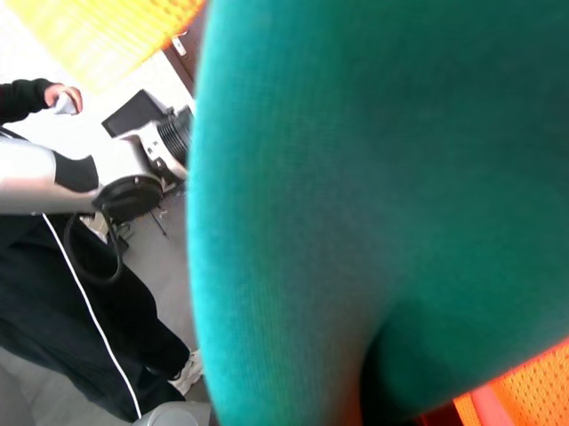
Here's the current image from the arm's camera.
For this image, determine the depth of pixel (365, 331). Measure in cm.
6.2 cm, roughly.
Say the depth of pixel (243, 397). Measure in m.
It's roughly 0.059 m from the lens.
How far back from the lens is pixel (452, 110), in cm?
It's roughly 4.9 cm from the lens.
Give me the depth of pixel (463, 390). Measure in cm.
That's 6.6 cm.
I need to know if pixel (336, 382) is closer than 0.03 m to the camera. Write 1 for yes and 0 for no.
0
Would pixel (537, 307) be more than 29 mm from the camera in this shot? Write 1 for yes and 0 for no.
1
